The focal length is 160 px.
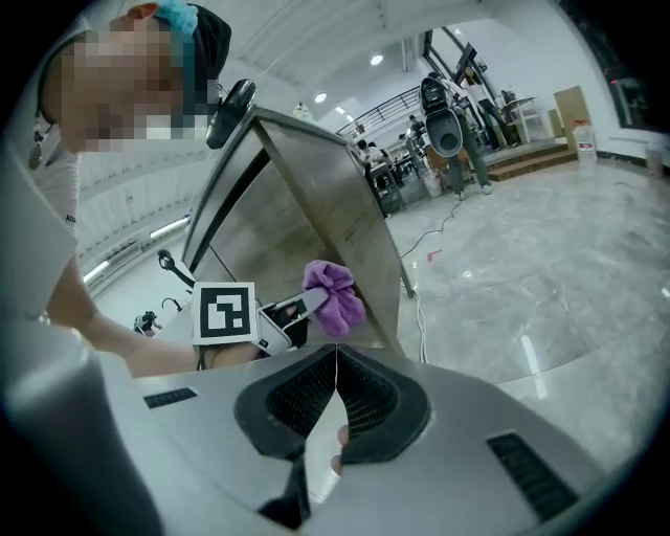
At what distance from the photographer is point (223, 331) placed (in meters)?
0.13

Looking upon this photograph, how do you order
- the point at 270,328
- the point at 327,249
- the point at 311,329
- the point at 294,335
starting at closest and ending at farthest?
the point at 270,328
the point at 294,335
the point at 327,249
the point at 311,329

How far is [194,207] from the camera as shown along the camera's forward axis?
315.2 centimetres

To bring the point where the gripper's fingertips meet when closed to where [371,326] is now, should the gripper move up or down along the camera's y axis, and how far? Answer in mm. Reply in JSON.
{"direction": "down", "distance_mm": 77}

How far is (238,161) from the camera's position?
0.22 metres

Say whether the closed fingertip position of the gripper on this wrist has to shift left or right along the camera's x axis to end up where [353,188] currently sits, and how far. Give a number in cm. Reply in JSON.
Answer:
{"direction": "right", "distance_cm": 5.4}

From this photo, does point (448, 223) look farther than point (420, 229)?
No

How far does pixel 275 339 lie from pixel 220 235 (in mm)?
352

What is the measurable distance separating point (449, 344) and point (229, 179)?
0.77 m

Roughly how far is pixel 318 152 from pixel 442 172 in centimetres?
249.3

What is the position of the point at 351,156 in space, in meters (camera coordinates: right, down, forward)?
(0.056, -0.417, 0.531)

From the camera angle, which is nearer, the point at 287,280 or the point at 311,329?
the point at 287,280

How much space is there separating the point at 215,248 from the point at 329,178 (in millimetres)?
386

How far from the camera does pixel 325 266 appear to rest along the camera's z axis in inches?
9.35

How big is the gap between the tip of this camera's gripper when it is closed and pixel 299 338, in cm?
15.6

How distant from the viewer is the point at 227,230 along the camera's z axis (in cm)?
33.9

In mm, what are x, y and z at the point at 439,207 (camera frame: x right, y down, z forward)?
(1209, -686, 1615)

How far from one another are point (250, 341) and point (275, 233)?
20.0 centimetres

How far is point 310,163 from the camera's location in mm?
262

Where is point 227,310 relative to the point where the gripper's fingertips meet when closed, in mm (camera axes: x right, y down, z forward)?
(-104, -7, 34)

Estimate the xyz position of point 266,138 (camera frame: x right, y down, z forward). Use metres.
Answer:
(-0.106, -0.192, 0.189)

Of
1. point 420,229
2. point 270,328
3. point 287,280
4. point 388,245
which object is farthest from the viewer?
point 420,229

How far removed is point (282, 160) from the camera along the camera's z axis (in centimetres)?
20.3

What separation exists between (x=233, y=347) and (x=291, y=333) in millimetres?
90

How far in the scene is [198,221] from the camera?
36.4 centimetres

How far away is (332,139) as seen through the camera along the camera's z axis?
406mm

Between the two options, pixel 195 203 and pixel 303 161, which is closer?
pixel 303 161
